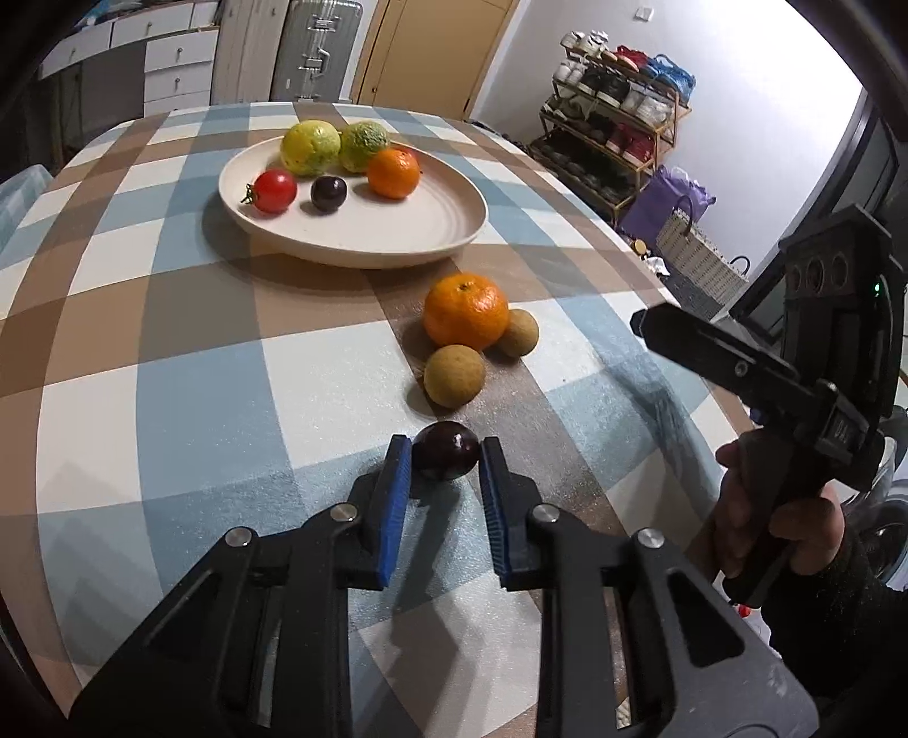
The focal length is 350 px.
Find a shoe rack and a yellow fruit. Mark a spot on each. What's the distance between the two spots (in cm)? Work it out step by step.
Shoe rack: pixel (663, 134), depth: about 128.6 cm
Yellow fruit: pixel (455, 370), depth: about 16.8 cm
Difference in the image plane: about 163.3 cm
Depth difference = 128.6 - 16.8 = 111.8 cm
Straight-line distance = sqrt(difference in the image plane^2 + depth difference^2) = sqrt(163.3^2 + 111.8^2) = 197.9 cm
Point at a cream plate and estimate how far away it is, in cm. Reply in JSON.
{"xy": [373, 231], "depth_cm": 25.7}
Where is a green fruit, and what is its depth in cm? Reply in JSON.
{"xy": [310, 147], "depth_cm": 24.7}
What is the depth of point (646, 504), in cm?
18.4
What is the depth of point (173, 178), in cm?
23.2
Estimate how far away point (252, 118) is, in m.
0.367
